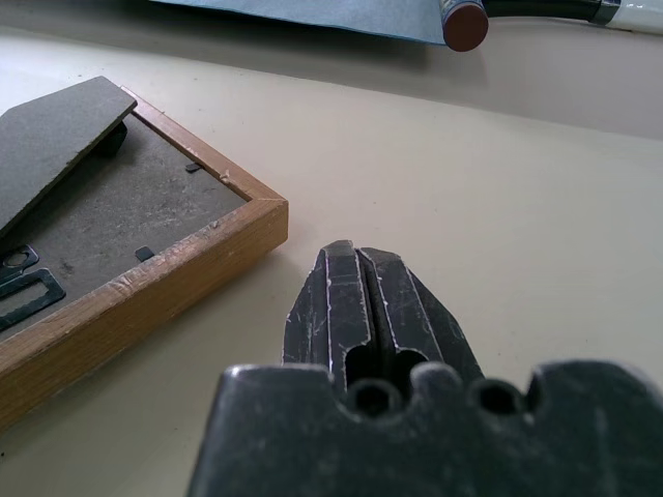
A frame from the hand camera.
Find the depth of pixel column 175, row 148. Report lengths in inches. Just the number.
6.9

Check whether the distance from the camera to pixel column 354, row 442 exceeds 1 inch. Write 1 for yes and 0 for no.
1

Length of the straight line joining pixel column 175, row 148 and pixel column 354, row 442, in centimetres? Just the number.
15.6

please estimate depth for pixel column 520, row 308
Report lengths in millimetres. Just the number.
152

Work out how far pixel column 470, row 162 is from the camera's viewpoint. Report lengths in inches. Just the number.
8.5

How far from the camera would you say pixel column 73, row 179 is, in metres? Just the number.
0.154

